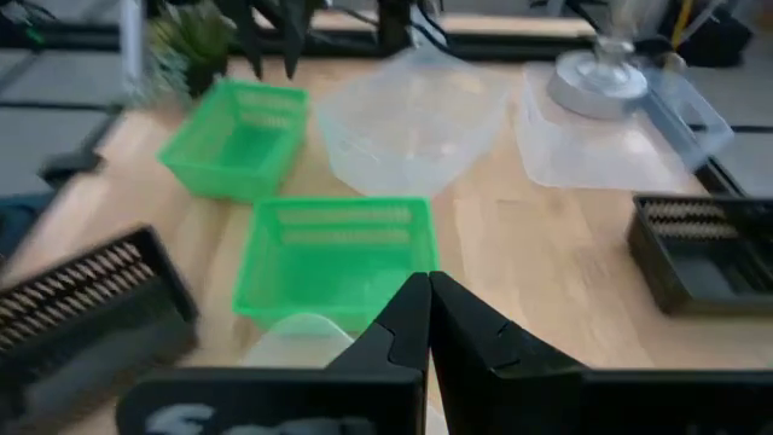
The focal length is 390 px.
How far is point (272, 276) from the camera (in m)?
0.344
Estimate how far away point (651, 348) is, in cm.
31.9
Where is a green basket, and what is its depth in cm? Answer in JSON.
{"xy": [336, 249], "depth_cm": 37.2}
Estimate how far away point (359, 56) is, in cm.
62.5
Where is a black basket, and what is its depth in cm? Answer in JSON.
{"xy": [98, 319], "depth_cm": 31.8}
